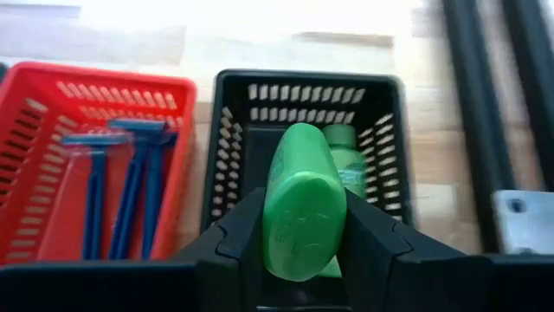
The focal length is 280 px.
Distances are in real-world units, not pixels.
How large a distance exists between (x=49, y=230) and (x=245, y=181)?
0.14 m

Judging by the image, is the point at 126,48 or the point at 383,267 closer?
the point at 383,267

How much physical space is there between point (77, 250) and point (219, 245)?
18.0 centimetres

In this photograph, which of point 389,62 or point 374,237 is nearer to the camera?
point 374,237

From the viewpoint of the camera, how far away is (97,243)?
0.18 meters

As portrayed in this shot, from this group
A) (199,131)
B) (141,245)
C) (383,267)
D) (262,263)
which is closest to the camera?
(383,267)

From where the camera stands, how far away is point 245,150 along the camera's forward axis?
0.681 ft

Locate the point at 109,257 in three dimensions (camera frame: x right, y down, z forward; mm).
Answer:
(-106, 66, 179)

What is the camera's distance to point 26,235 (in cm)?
17.9

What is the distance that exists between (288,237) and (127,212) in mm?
143

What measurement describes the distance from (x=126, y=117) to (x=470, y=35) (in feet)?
0.90

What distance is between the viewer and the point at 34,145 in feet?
0.59

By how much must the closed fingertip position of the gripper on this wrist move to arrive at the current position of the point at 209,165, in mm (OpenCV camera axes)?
(-47, -12, 49)

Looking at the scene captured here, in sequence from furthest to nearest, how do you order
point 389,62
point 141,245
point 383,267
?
1. point 389,62
2. point 141,245
3. point 383,267

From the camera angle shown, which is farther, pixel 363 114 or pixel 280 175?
pixel 363 114

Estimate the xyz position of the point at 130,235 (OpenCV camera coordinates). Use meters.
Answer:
(-0.097, 0.054, 0.187)

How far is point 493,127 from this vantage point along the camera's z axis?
20.5cm

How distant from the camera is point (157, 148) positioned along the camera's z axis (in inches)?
7.76

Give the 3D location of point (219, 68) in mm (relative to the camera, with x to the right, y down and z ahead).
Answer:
(-47, -72, 235)

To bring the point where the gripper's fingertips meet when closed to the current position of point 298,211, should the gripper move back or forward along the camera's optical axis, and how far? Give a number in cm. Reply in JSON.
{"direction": "back", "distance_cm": 2.7}

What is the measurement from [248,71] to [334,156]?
7.8 cm

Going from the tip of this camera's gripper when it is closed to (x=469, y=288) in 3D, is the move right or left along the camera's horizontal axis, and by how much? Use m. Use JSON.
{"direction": "right", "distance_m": 0.019}

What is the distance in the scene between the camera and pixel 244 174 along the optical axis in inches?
8.04

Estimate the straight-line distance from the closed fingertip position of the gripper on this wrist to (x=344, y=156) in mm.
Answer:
87

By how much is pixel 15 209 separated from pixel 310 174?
195 millimetres

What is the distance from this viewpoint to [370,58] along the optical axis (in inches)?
9.40

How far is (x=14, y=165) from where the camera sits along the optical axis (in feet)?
0.56
